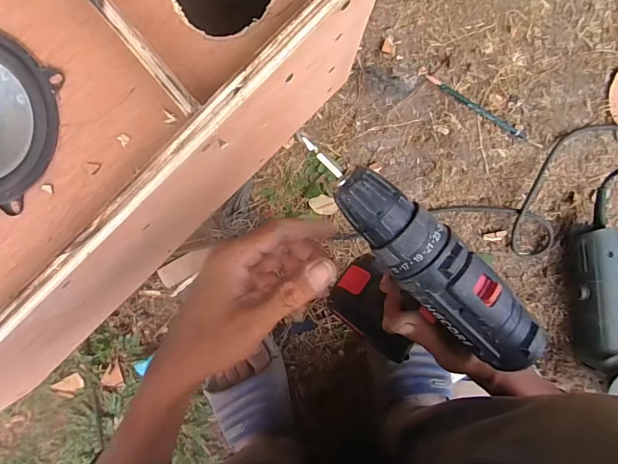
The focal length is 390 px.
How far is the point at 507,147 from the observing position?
554 millimetres

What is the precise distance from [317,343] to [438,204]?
0.890 feet

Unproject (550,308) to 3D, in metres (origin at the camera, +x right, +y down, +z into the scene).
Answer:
(0.363, 0.115, 0.591)

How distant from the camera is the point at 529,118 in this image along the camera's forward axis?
0.55 m

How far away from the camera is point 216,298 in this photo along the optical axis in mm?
268

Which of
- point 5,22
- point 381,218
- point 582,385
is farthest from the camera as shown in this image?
point 582,385

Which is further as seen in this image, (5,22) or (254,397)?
(254,397)

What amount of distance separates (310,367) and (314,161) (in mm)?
306

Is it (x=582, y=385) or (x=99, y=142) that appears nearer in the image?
(x=99, y=142)

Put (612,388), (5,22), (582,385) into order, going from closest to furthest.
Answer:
(5,22) < (612,388) < (582,385)

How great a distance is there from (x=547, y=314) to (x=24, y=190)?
66.2 centimetres

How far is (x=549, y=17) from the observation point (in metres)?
0.54

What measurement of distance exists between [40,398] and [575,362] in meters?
0.80

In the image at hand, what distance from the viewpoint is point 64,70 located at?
28.2cm

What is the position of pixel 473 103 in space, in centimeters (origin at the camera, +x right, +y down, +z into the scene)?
(22.5, -17.5, 53.9)

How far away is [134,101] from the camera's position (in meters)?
0.28

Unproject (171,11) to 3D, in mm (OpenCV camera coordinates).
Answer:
(-96, -154, 277)

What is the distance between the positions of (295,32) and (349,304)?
0.876 feet

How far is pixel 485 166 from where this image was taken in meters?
0.55

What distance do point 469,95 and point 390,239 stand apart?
0.39 meters

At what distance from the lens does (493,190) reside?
56.3cm

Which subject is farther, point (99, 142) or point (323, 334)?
point (323, 334)

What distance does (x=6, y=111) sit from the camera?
0.954ft
